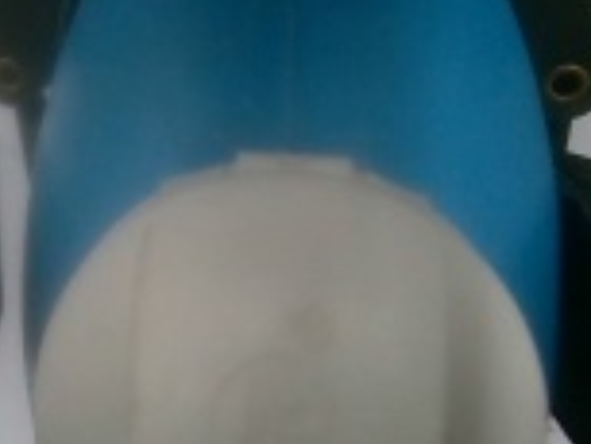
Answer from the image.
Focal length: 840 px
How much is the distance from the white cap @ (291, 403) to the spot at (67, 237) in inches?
1.0 inches
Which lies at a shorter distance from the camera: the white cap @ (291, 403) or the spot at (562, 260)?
The white cap @ (291, 403)
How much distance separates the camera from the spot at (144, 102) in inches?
3.0 inches
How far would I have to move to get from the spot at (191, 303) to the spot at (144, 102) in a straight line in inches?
0.9 inches
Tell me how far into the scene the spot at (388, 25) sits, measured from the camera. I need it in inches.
3.1 inches
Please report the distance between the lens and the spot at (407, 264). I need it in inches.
2.6 inches
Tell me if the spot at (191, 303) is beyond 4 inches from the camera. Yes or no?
No
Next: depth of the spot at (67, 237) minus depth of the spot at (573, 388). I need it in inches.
-0.8 inches
